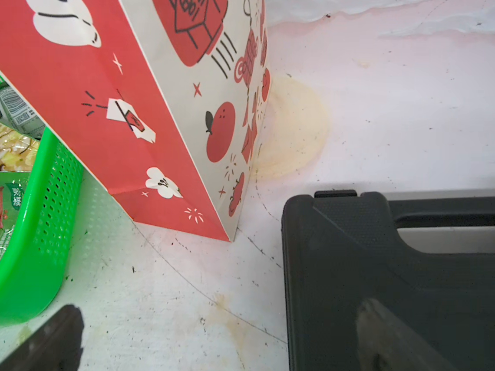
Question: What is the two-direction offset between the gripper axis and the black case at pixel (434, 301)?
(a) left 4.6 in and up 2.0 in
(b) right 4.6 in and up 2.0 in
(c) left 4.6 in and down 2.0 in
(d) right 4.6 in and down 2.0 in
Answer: d

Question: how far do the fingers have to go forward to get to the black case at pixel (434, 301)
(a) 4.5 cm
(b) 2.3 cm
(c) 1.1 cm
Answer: a

